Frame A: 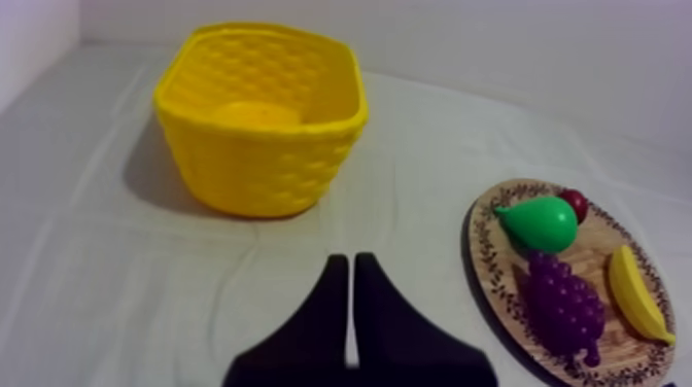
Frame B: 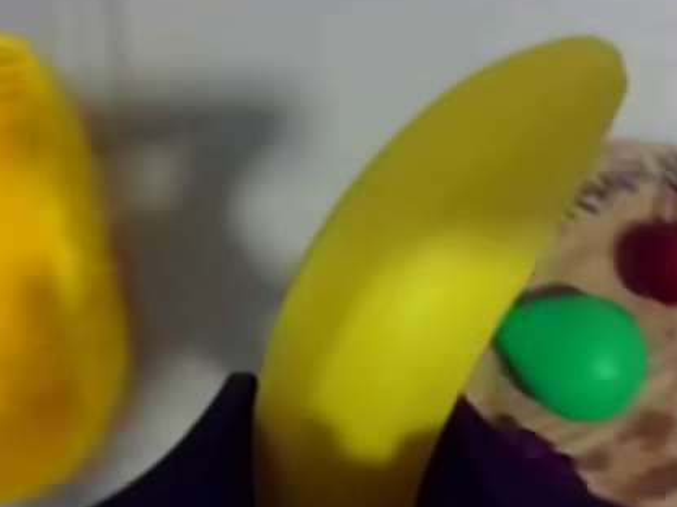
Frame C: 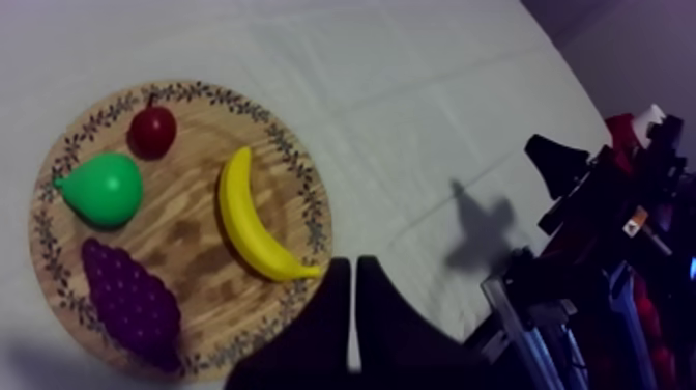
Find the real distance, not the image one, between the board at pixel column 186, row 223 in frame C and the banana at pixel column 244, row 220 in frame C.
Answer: 0.067 m
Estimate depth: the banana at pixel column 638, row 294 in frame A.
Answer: 0.363 m
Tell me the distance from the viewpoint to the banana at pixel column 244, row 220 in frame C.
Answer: 0.388 m
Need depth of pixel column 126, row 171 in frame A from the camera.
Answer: 0.389 m
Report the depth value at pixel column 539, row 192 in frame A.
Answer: 0.517 m
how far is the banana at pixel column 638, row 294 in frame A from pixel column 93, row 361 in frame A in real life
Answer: 0.546 m
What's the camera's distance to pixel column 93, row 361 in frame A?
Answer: 0.233 m
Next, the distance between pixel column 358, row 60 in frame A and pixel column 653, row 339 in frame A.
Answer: 0.635 m
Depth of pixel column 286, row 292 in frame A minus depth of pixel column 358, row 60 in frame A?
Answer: -0.355 m
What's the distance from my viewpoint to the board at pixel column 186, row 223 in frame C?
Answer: 0.396 m
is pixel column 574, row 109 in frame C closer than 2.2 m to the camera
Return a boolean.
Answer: true
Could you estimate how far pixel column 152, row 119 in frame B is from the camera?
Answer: 0.363 m
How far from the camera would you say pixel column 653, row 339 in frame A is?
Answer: 0.353 m
